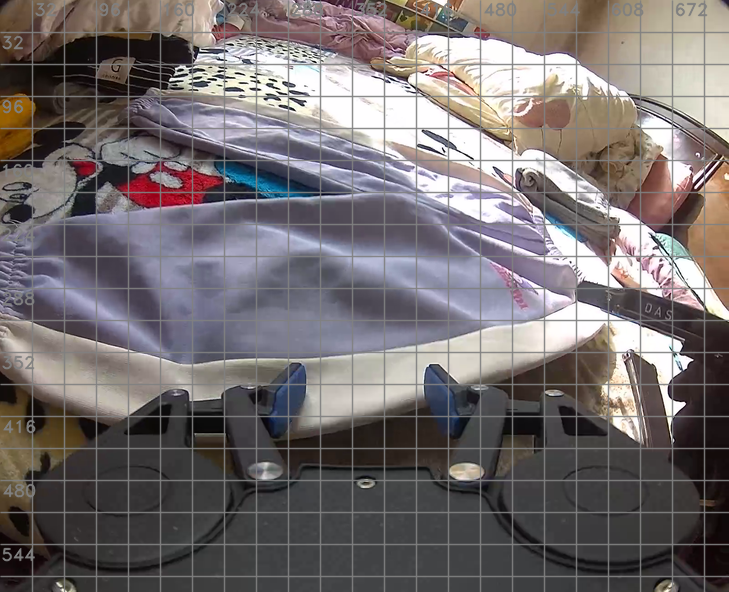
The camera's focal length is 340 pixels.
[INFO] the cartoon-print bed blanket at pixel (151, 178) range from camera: 21 centimeters
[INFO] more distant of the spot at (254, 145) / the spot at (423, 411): The spot at (254, 145)
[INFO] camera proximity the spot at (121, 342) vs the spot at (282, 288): The spot at (121, 342)
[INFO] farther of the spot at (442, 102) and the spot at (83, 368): The spot at (442, 102)
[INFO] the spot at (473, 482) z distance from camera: 6 centimeters
